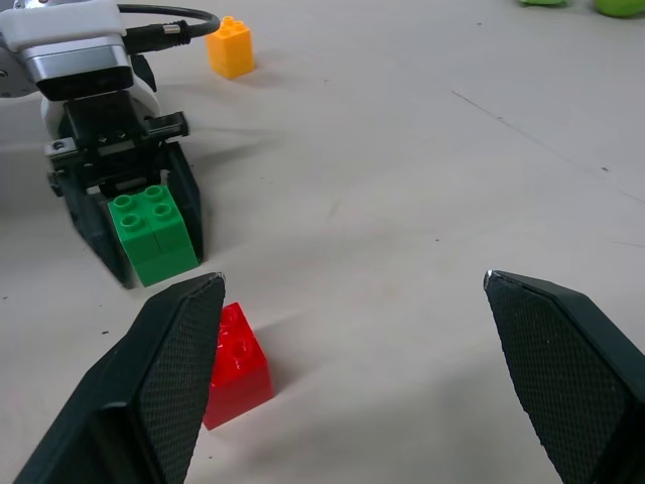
Input: Which has the lower depth value, the surface at <409, 361> or the surface at <305, 255>?
Output: The surface at <409, 361>
Input: Is the surface at <406, 351> more distant from the camera than 10 inches? Write 1 for yes and 0 for no.
Output: 0
Input: Find how much deeper the surface at <520, 145> is than the surface at <374, 230> in this image. Give it in inches.
Output: Roughly 2.3 inches
Input: From where this photo was taken, how far away is the surface at <251, 134>, in inches?
Output: Roughly 11.7 inches
Input: Please report the distance between the lens and the surface at <396, 428>. Give it in inches.
Output: Roughly 6.0 inches
Input: Q: distance between the surface at <520, 145> and the surface at <406, 351>, in inches?
Output: Roughly 7.7 inches
